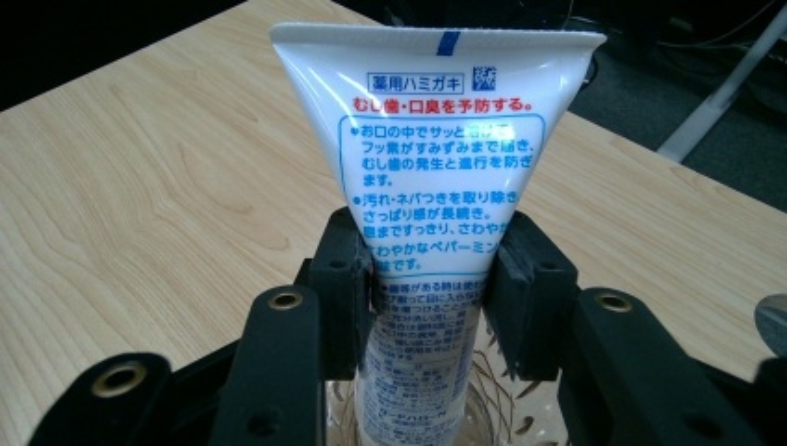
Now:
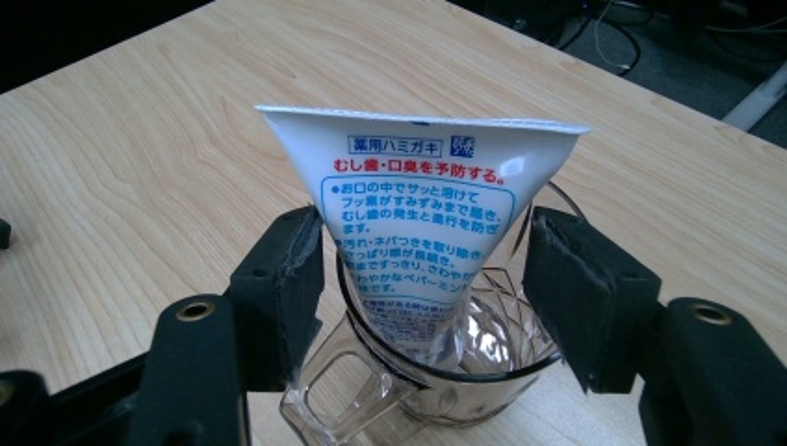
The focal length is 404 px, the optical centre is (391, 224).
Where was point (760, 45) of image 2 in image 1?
[704, 60]
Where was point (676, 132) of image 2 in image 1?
[635, 174]
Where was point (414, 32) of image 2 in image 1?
hidden
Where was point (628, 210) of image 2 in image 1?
[593, 258]
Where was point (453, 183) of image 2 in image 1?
moved
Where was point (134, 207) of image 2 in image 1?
[85, 271]
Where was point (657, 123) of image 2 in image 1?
[618, 165]
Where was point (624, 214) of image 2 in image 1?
[590, 262]
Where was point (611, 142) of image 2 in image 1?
[575, 185]
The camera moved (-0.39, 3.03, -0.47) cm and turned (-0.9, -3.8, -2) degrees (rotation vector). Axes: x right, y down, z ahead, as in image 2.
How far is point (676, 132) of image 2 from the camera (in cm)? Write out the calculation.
Match in image 1: (635, 174)
Lens distortion: small
Corrected for the turn = (635, 174) rotated by (0.9, 3.8, 2) degrees = (676, 175)
Disparity in y = 175 - 132 = 43 px
Pixels from centre = 175 - 224 = -49 px
Depth = (focal length · move down - pixels from centre · move ahead) / disparity = (404 · 3.03 - (-49) · (-0.47)) / 43 = (1224.12 - 23.03) / 43 = 1201.09 / 43 = 27.9 cm
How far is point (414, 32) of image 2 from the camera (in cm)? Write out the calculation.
Match in image 1: hidden, so can't triangulate
Depth by eye ≈ 36.7 cm
